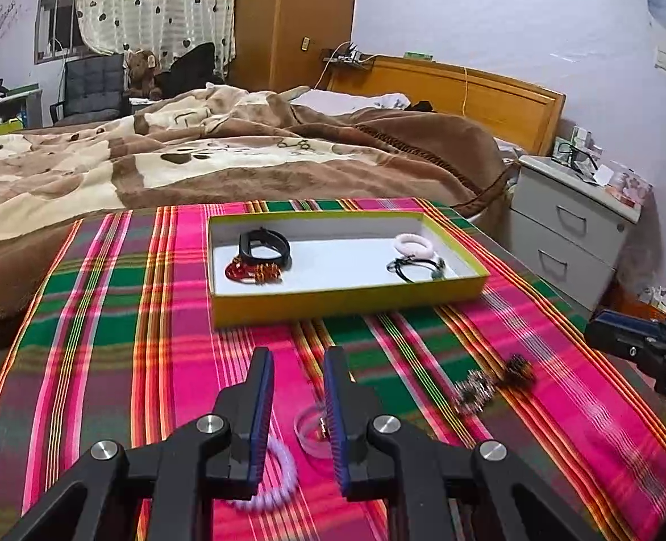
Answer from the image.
checking depth order, the point at (495, 81) or the point at (299, 89) nearer the camera?
[a] the point at (495, 81)
[b] the point at (299, 89)
a
does the point at (358, 152) sit further than 50 cm away from the lens
[a] No
[b] Yes
b
What's the length of the vector from the point at (374, 189) to the point at (358, 152)?
[a] 36.6 cm
[b] 53.6 cm
a
whats closer to the camera the point at (293, 365) or the point at (374, 189)
[a] the point at (293, 365)
[b] the point at (374, 189)
a
